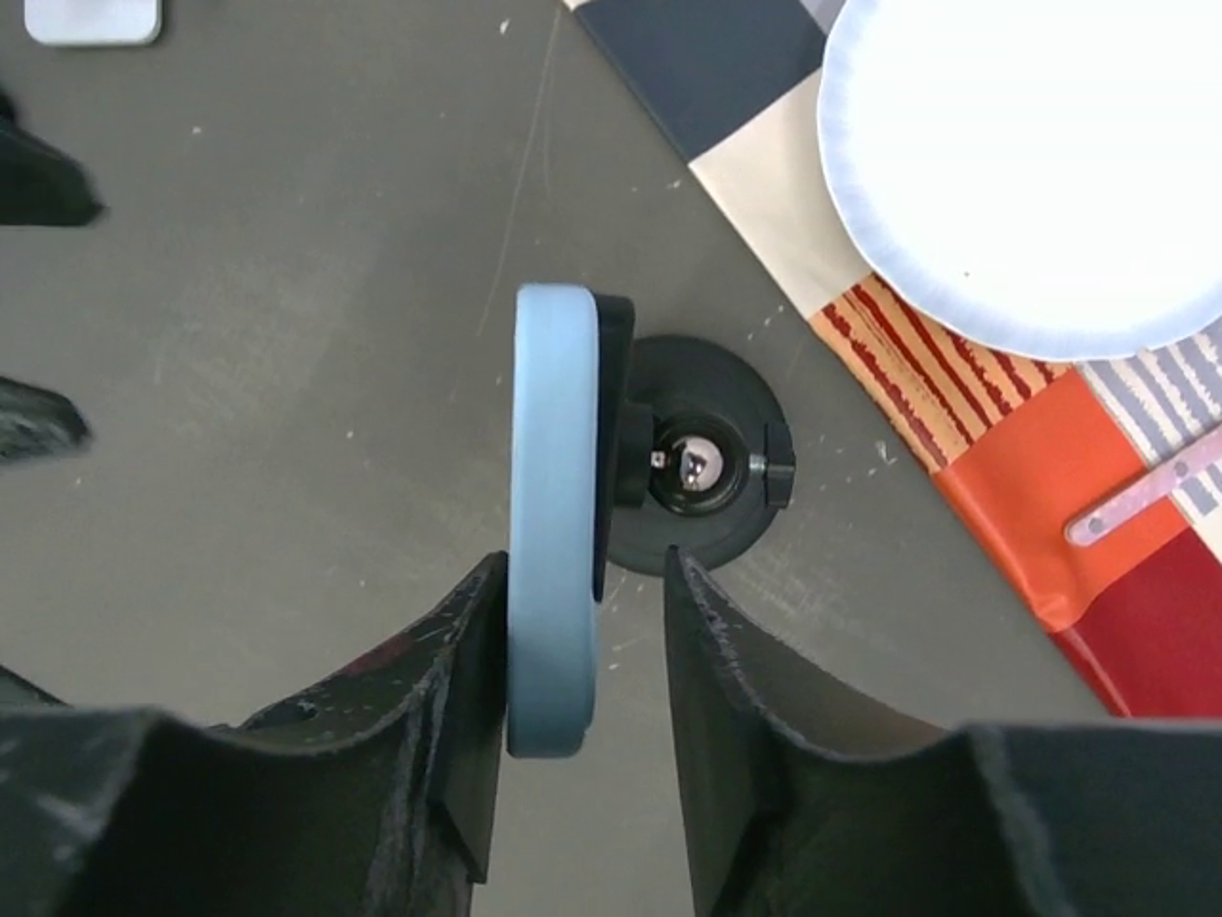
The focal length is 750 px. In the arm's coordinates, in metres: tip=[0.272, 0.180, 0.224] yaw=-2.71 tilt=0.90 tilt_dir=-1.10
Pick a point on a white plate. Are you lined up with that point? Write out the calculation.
White plate: at (1032, 153)
Going straight down, the gripper lands at: (592, 566)
Gap right in the image ≈ 0.184 m
Gap up in the image ≈ 0.165 m
Image right, in the arm's axes = (cos(yaw), sin(yaw)) = (cos(-2.71), sin(-2.71)) = (-0.908, -0.418)
Image up, in the arm's axes = (-sin(yaw), cos(yaw)) = (0.418, -0.908)
Move = gap right * image right + gap up * image up = 0.184 * (-0.908, -0.418) + 0.165 * (0.418, -0.908) = (-0.098, -0.227) m
New position = tip + move = (0.272, 0.180) + (-0.098, -0.227) = (0.174, -0.047) m
Distance to move = sqrt((-0.098)^2 + (-0.227)^2) = 0.247 m
Lined up (within 0.02 m)? 0.247 >= 0.02, so no
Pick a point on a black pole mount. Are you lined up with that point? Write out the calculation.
Black pole mount: at (736, 413)
Going straight down, the gripper lands at: (592, 566)
Gap right in the image ≈ 0.053 m
Gap up in the image ≈ 0.049 m
Image right, in the arm's axes = (cos(yaw), sin(yaw)) = (cos(-2.71), sin(-2.71)) = (-0.908, -0.418)
Image up, in the arm's axes = (-sin(yaw), cos(yaw)) = (0.418, -0.908)
Move = gap right * image right + gap up * image up = 0.053 * (-0.908, -0.418) + 0.049 * (0.418, -0.908) = (-0.028, -0.067) m
New position = tip + move = (0.272, 0.180) + (-0.028, -0.067) = (0.244, 0.113) m
Distance to move = sqrt((-0.028)^2 + (-0.067)^2) = 0.073 m
Lined up (within 0.02 m)? 0.073 >= 0.02, so no
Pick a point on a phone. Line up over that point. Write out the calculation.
Phone: at (554, 497)
Going straight down, the gripper lands at: (592, 566)
Gap right in the image ≈ -0.004 m
Gap up in the image ≈ 0.014 m
Image right, in the arm's axes = (cos(yaw), sin(yaw)) = (cos(-2.71), sin(-2.71)) = (-0.908, -0.418)
Image up, in the arm's axes = (-sin(yaw), cos(yaw)) = (0.418, -0.908)
Move = gap right * image right + gap up * image up = -0.004 * (-0.908, -0.418) + 0.014 * (0.418, -0.908) = (0.009, -0.011) m
New position = tip + move = (0.272, 0.180) + (0.009, -0.011) = (0.281, 0.169) m
Distance to move = sqrt(0.009^2 + (-0.011)^2) = 0.014 m
Lined up to begin with (within 0.02 m)? 0.014 < 0.02, so yes
